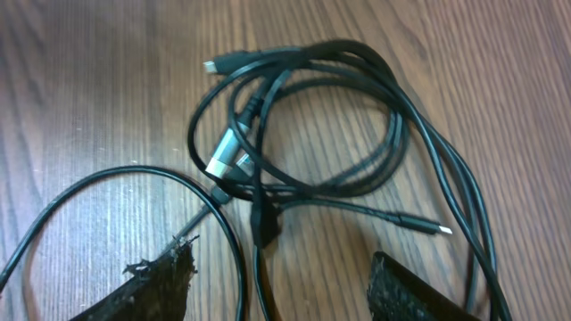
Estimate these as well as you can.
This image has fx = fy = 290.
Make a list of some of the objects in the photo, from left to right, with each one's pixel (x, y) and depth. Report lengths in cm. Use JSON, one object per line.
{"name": "black usb cable", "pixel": [212, 204], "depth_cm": 19.0}
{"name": "black usb cable", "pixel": [398, 103], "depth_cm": 18.0}

